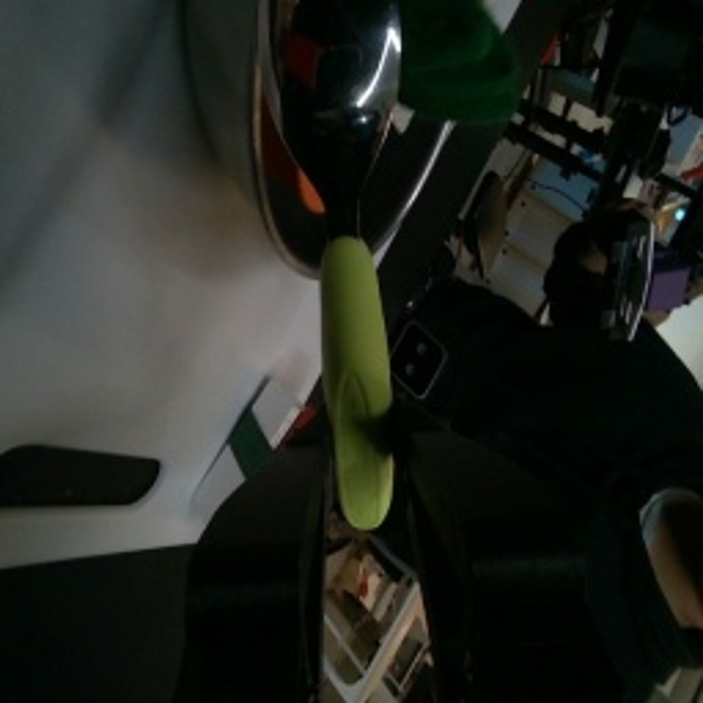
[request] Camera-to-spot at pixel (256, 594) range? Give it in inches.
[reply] 2.7
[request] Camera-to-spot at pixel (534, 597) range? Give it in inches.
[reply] 2.8
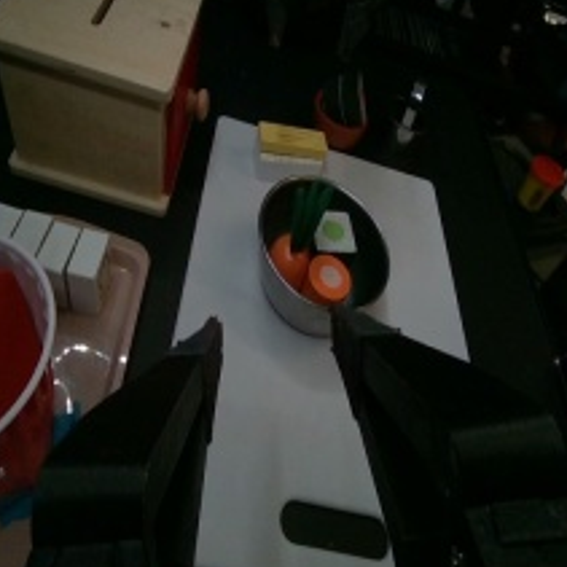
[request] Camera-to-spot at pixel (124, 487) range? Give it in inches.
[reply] 2.7
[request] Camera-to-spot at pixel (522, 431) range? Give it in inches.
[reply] 3.0
